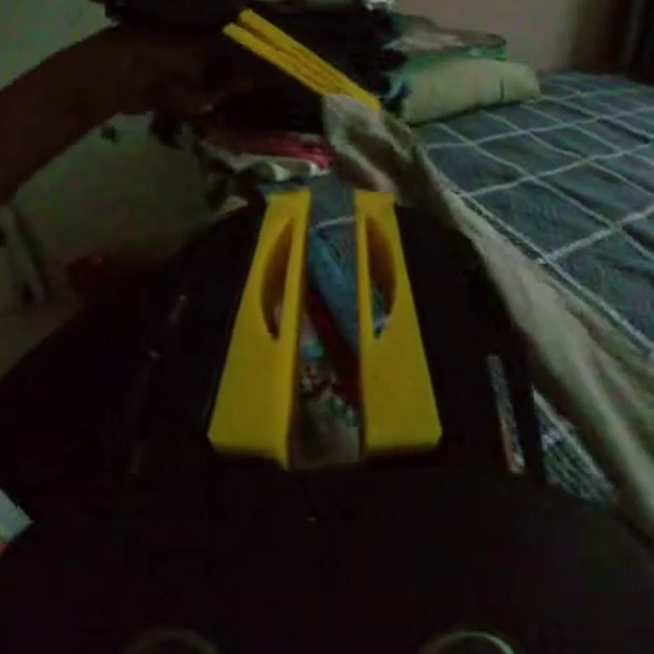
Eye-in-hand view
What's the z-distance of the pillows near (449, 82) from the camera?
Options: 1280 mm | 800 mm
800 mm

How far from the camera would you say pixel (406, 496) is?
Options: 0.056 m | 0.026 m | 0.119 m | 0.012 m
0.056 m

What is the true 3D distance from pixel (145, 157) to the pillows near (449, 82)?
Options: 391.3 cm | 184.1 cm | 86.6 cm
86.6 cm

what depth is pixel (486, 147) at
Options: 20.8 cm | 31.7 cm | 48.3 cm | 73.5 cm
73.5 cm

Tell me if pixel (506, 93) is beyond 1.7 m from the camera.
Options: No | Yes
No

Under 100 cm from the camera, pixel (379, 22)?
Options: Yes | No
Yes

